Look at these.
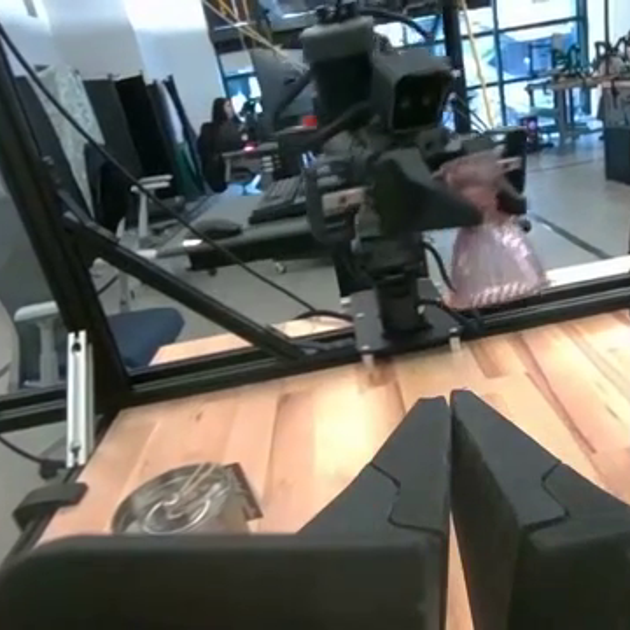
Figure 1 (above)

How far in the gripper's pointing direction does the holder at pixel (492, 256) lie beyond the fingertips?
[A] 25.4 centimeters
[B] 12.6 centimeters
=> A
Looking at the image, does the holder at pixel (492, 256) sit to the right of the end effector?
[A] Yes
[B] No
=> A
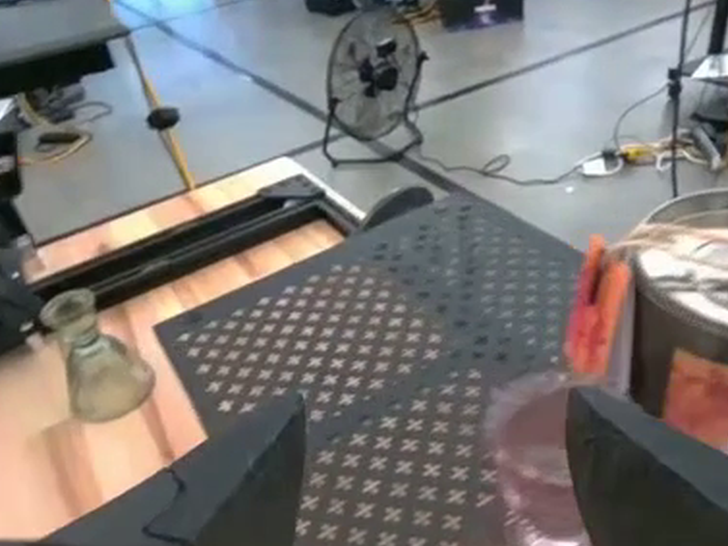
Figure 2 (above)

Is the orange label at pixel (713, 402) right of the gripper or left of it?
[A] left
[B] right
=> B
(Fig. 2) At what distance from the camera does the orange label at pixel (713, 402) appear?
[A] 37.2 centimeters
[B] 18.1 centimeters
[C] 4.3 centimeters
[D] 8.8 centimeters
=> B
